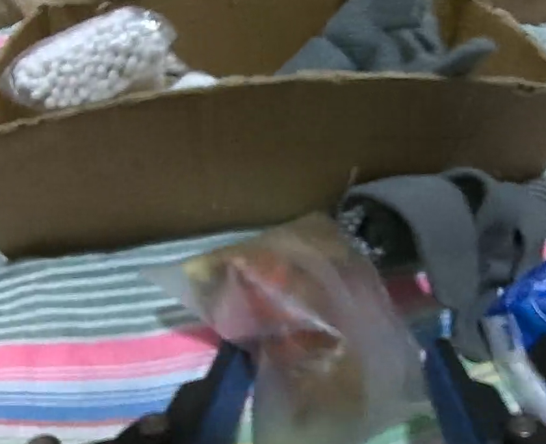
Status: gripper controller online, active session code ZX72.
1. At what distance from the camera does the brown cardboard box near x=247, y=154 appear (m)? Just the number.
0.124
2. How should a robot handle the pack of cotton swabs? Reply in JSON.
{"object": "pack of cotton swabs", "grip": "gentle pinch around the sides", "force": "light", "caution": "avoid squeezing hard, as the pack could be crushed or spill open"}
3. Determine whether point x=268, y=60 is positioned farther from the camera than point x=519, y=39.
Yep
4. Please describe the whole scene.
An open brown cardboard box sits on a striped cloth, with a clear pack of cotton swabs and some grey fabric inside it. In front of the box, the dark tips of a gripper are around a cloudy plastic bag with reddish-brown contents. More grey fabric and a shiny blue item lie to the right.
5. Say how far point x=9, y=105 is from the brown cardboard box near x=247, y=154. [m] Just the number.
0.107
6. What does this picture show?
It shows a gripper at a cloudy plastic bag in front of an open cardboard box on a striped cloth, with other small items around.
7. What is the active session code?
It is ZX72.
